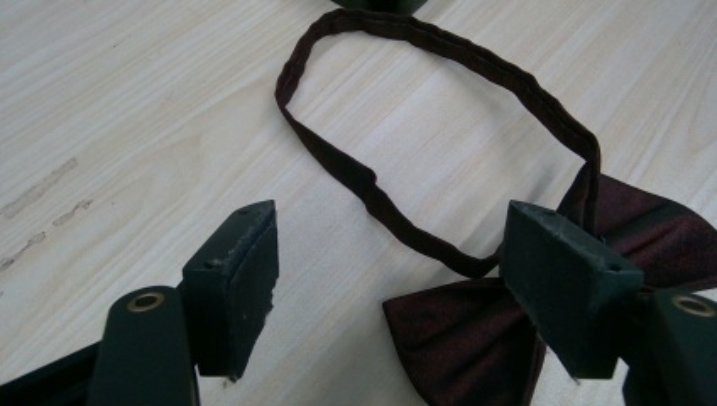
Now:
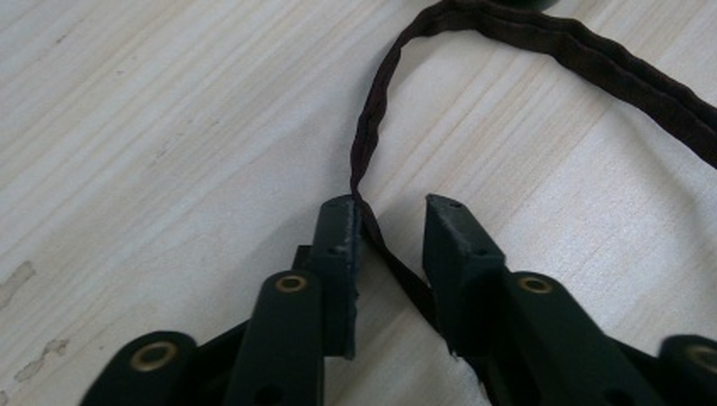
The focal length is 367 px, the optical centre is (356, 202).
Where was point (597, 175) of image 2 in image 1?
[434, 98]
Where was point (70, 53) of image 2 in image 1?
[121, 51]
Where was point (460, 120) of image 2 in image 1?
[352, 74]
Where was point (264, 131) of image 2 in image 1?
[233, 84]
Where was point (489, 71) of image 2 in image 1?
[370, 50]
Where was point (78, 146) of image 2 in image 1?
[117, 96]
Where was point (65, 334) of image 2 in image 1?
[91, 196]
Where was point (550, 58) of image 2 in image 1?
[406, 42]
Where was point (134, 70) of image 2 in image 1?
[158, 58]
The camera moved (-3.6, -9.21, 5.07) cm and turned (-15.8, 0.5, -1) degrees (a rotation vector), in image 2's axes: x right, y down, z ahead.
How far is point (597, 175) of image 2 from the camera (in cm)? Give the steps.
Same point in image 1: (434, 98)
Lens distortion: small
Corrected for the turn = (434, 98) rotated by (15.8, -0.5, 1) degrees = (443, -22)
Shift in y = -22 - 175 = -197 px
Pixels from centre = -22 - 202 = -224 px
Depth = (focal length * move down - pixels from centre * move ahead) / shift = (367 * (-9.21) - (-224) * 5.07) / (-197) = (-3380.07 - (-1135.68)) / (-197) = -2244.39 / (-197) = 11.4 cm
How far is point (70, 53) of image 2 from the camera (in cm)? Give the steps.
Same point in image 1: (121, 51)
Lens distortion: small
Corrected for the turn = (121, 51) rotated by (15.8, -0.5, 1) degrees = (78, -93)
Shift in y = -93 - 53 = -146 px
Pixels from centre = -93 - 202 = -295 px
Depth = (focal length * move down - pixels from centre * move ahead) / shift = (367 * (-9.21) - (-295) * 5.07) / (-146) = (-3380.07 - (-1495.65)) / (-146) = -1884.42 / (-146) = 12.9 cm
